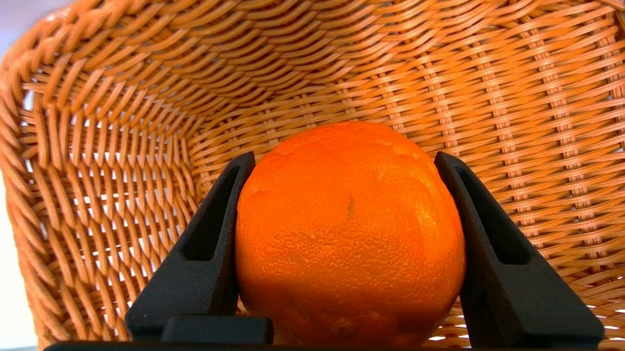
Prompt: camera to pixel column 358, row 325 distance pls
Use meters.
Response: 0.074 meters

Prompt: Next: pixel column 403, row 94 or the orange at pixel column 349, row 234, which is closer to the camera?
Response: the orange at pixel column 349, row 234

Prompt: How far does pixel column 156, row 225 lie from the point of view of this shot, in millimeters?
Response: 180 millimeters

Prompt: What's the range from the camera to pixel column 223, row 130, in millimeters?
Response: 201 millimeters

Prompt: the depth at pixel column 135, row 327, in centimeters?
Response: 6.4 centimeters

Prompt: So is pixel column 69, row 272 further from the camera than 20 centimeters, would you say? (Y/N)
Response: N

